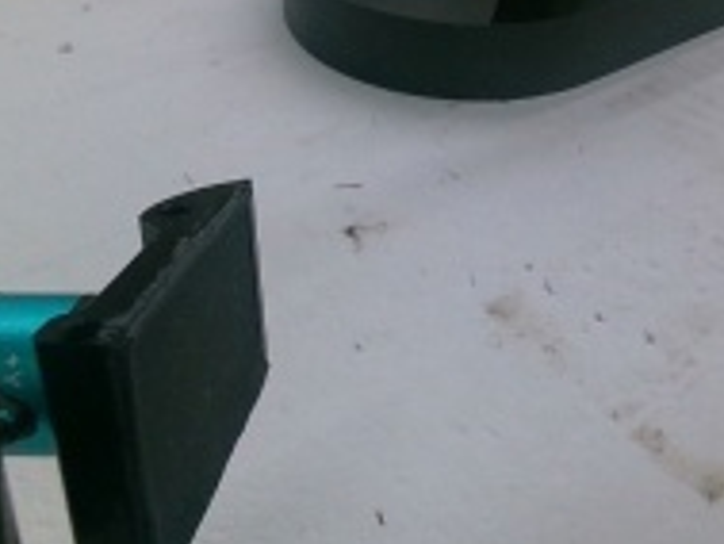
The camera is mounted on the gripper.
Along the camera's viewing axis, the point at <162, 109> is 291mm out.
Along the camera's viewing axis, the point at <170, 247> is 88mm out.
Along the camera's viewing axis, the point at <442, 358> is 206mm out.
